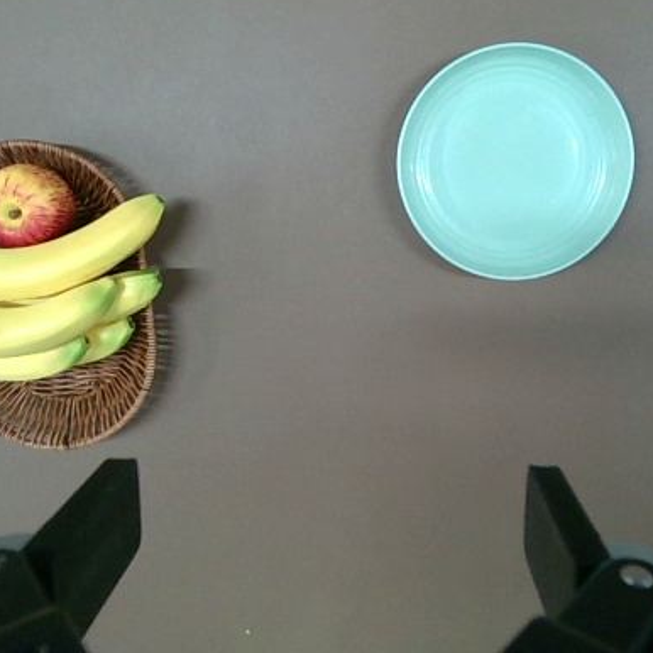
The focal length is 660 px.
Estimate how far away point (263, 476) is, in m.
0.625
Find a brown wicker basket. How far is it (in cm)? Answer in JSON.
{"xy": [75, 408], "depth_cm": 60.9}
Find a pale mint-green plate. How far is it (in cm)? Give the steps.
Location: (515, 153)
Opposite edges: (515, 43), (515, 279)
Size in pixels = 279 - 43 = 236 px
True size ≈ 19.9 cm
Depth = focal length × true size / size in pixels = 660 × 19.9 / 236 = 55.7 cm
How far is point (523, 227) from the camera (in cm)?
57.8
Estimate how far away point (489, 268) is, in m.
0.572
